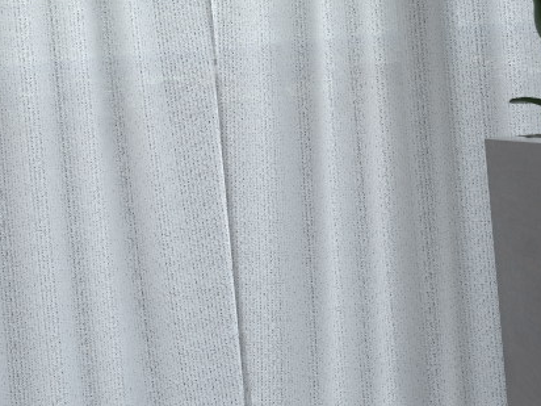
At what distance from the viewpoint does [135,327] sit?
7.41 ft

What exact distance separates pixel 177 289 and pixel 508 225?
0.99 metres

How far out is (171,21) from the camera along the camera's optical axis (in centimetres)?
225

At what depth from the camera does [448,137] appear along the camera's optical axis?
2.29m

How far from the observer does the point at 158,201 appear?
7.53 ft

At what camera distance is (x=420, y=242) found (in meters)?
2.26

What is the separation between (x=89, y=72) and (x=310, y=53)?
0.44 meters

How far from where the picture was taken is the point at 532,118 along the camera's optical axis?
2295 millimetres

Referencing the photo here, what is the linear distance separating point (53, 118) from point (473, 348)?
37.2 inches

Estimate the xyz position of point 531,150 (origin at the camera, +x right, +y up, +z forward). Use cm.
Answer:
(29, 6, 131)

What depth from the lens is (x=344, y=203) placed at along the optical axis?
7.54ft

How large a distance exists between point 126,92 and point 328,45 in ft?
1.35

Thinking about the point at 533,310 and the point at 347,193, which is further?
the point at 347,193

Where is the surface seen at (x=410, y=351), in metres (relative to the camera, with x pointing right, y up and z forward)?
(0.28, -0.29, 2.31)

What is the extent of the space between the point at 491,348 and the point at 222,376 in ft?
1.74

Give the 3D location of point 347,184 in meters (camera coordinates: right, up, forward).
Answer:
(0.15, 0.04, 2.29)

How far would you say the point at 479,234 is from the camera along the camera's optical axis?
7.52 feet

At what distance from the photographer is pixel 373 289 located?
230 centimetres

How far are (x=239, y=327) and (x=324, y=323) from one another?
0.17 m
